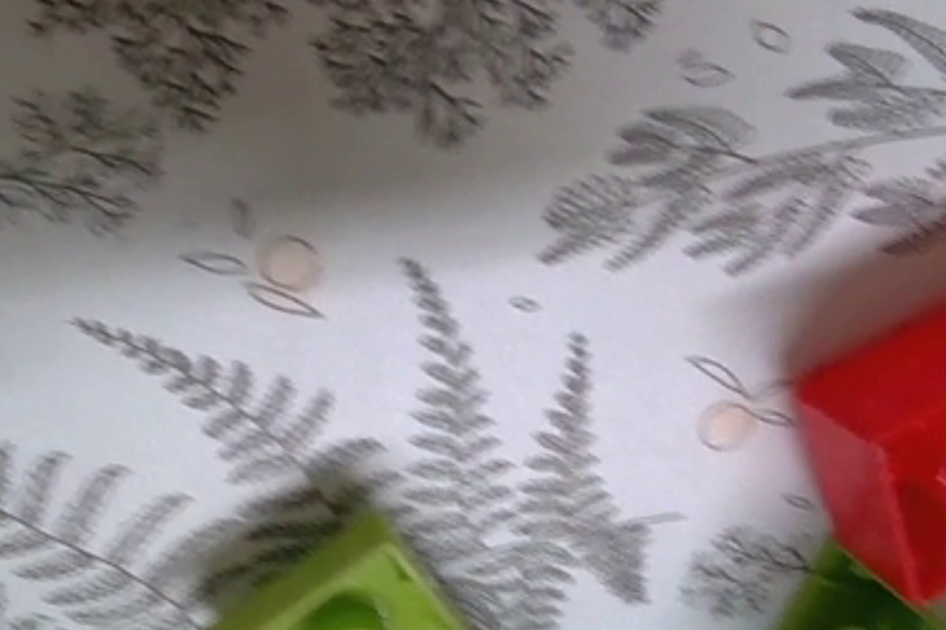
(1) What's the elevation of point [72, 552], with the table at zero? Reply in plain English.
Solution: Its height is 0.0 cm.
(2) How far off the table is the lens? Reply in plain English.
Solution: It's 12.6 cm up.
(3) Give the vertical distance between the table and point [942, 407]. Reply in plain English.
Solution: It's 2.3 cm up.
